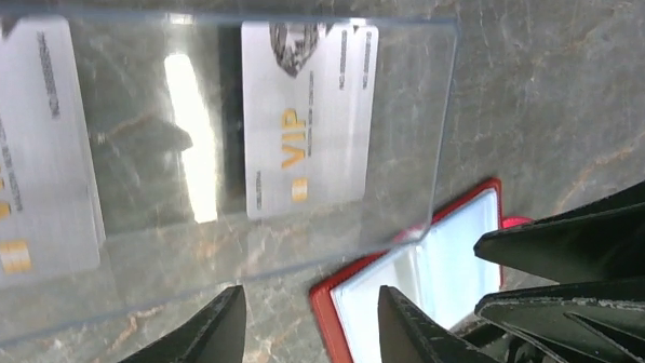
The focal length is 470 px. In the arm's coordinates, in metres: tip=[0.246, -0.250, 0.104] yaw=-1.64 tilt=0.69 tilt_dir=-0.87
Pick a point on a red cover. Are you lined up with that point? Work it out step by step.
Red cover: at (321, 299)
Spot straight below the gripper: (210, 205)
Error right in the picture ≈ 0.060 m
Error up in the picture ≈ -0.071 m
Picture right, in the arm's axes = (cos(yaw), sin(yaw)) = (cos(-1.64), sin(-1.64)) = (-0.069, -0.998)
Picture up, in the arm's axes = (-sin(yaw), cos(yaw)) = (0.998, -0.069)
Move = error right × picture right + error up × picture up = 0.060 × (-0.069, -0.998) + (-0.071) × (0.998, -0.069) = (-0.075, -0.055) m
Goal = tip + move = (0.246, -0.250) + (-0.075, -0.055) = (0.171, -0.305) m
Length of the move = √((-0.075)² + (-0.055)²) = 0.093 m
Lined up (within 0.02 m)? 0.093 ≥ 0.02, so no
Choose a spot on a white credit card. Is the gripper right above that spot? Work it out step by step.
White credit card: at (308, 59)
Spot straight below the gripper: (210, 205)
Error right in the picture ≈ 0.045 m
Error up in the picture ≈ 0.064 m
Picture right, in the arm's axes = (cos(yaw), sin(yaw)) = (cos(-1.64), sin(-1.64)) = (-0.069, -0.998)
Picture up, in the arm's axes = (-sin(yaw), cos(yaw)) = (0.998, -0.069)
Move = error right × picture right + error up × picture up = 0.045 × (-0.069, -0.998) + 0.064 × (0.998, -0.069) = (0.061, -0.049) m
Goal = tip + move = (0.246, -0.250) + (0.061, -0.049) = (0.307, -0.299) m
Length of the move = √(0.061² + (-0.049)²) = 0.078 m
Lined up (within 0.02 m)? 0.078 ≥ 0.02, so no
